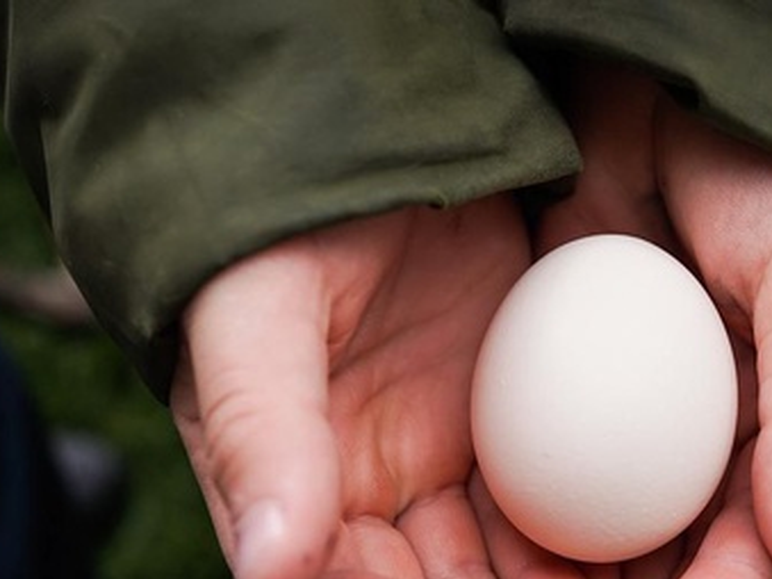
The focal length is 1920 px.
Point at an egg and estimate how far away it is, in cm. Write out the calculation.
Position in the image: (604, 400)
Edges: (590, 561), (618, 235)
Apparent size = sqrt((618 - 590)**2 + (561 - 235)**2) = 327 px
Actual size ~ 5.5 cm
Depth = focal length * actual size / apparent size = 1920 * 5.5 / 327 = 32.3 cm
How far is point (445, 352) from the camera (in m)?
0.347
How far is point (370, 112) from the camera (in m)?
0.302
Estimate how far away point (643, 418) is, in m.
0.322
